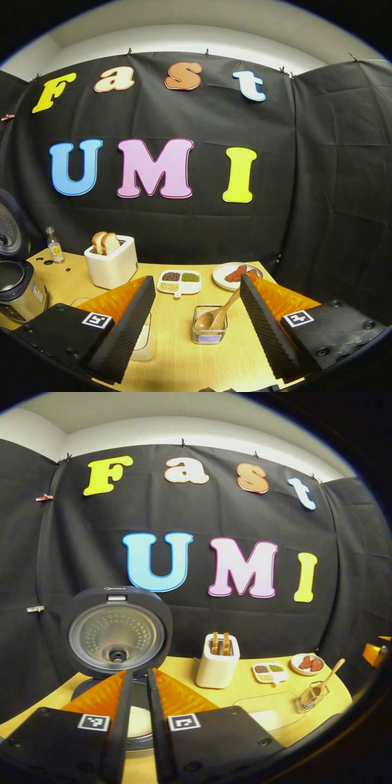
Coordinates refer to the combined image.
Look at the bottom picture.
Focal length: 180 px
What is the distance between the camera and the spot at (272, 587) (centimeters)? ~81.7 centimeters
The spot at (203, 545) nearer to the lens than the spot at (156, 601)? no
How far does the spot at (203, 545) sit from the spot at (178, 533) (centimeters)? ~12.7 centimeters
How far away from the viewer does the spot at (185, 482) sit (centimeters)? ~76.3 centimeters
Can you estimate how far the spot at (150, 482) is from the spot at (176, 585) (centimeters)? ~63.6 centimeters
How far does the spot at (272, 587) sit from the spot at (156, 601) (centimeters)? ~69.6 centimeters
